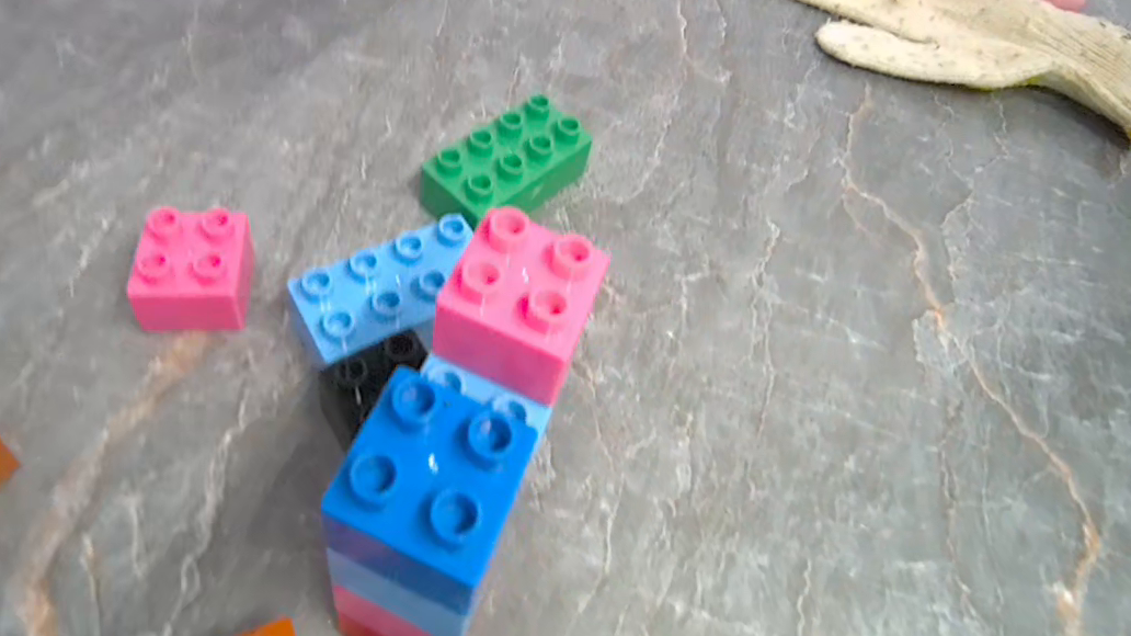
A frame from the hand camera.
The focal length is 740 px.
> An instruction says 'move ___ from the glove to reach the loose pink square seen at (190, 269)' in the camera's view. Which word would make it wrong, left or right?
(A) right (B) left
(A)
> Which way would a fan aimed from the glove at the pink top square seen at (522, 301) push the air, right or left as seen by the camera?
(A) left (B) right
(A)
> Cutting away the image from the bottom up, is the glove gone before the loose pink square seen at (190, 269)?
(A) no (B) yes
(A)
> Which vertical rule-of-thirds line is the loose pink square seen at (190, 269) nearer to: right or left?
(A) left (B) right
(A)
> Scrolling through this picture from its lower end, which of the loose pink square seen at (190, 269) or the glove do you come across first?
(A) the loose pink square (B) the glove
(A)
> In a depth map from this camera where larger values mean farther, would the pink top square seen at (522, 301) have a larger value than the glove?
(A) no (B) yes
(A)
